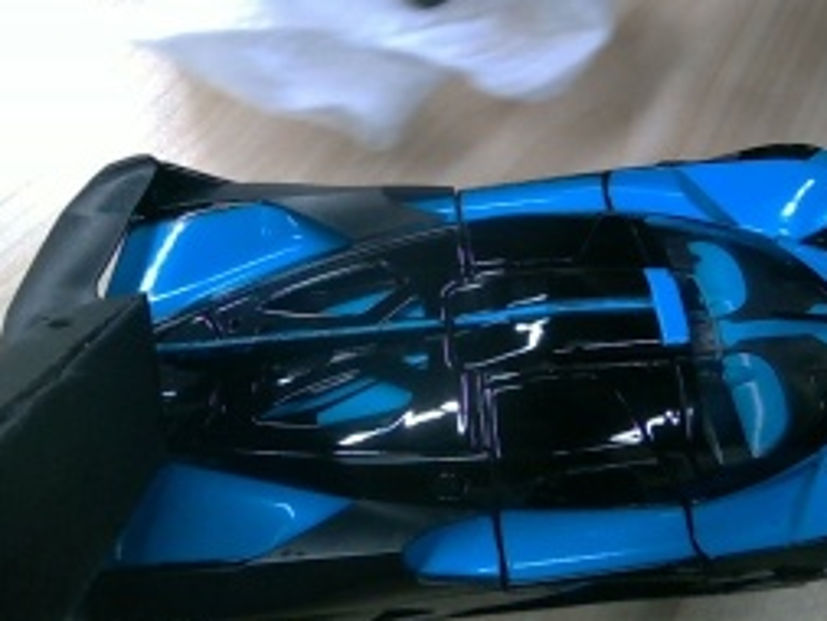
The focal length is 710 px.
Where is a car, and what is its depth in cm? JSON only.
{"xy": [501, 380], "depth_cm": 9.7}
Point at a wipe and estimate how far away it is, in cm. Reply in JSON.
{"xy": [279, 17], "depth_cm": 12.6}
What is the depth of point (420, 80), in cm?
13.9
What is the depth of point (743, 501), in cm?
9.3
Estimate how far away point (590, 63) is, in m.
0.169
